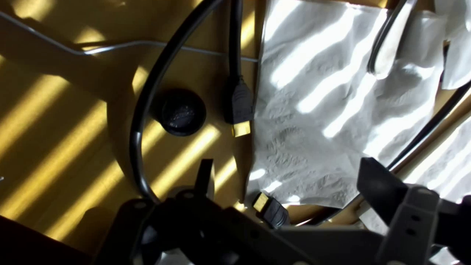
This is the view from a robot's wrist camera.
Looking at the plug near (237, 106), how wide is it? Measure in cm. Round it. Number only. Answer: 2
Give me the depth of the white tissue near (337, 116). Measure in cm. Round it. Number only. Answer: 21
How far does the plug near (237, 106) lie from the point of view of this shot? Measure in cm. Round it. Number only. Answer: 18
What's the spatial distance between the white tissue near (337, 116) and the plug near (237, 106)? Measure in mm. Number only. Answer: 86
